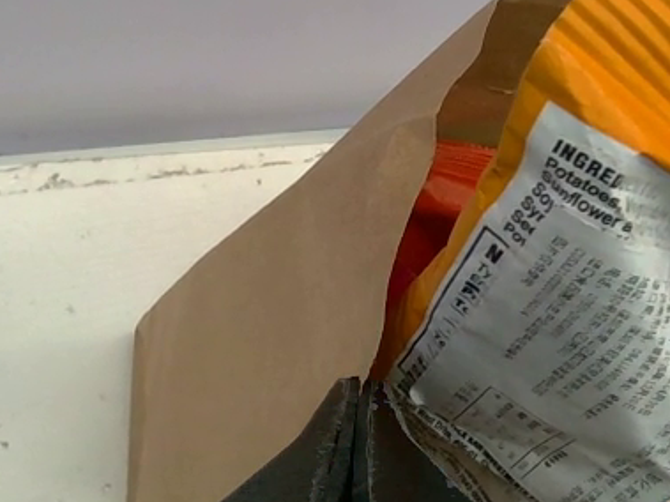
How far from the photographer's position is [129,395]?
0.403m

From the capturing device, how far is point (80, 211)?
0.434 m

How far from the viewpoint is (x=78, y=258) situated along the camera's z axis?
1.387 ft

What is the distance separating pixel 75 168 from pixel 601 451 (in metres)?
0.397

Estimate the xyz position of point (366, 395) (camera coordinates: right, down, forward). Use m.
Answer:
(0.006, 0.027, 0.130)

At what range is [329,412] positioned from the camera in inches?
4.69

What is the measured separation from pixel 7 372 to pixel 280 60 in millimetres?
243

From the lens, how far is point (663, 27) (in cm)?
9.1

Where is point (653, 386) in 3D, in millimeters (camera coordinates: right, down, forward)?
(52, 22, 107)

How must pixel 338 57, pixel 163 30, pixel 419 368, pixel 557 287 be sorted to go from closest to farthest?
pixel 557 287 < pixel 419 368 < pixel 163 30 < pixel 338 57

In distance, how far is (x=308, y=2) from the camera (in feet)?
1.322

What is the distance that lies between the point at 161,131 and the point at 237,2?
0.127m

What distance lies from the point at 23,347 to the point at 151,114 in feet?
0.541

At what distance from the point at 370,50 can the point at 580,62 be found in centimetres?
38.8

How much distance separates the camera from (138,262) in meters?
0.435

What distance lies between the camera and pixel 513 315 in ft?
0.367

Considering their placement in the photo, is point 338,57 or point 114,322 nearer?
point 114,322

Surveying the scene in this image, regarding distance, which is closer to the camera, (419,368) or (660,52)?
(660,52)

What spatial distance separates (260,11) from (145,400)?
0.735 feet

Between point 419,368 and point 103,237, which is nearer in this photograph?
point 419,368

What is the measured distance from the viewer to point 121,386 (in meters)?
0.403

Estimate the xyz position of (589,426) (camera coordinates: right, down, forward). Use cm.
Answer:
(4.4, 3.1, 11.5)

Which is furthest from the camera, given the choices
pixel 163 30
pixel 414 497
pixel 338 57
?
pixel 338 57
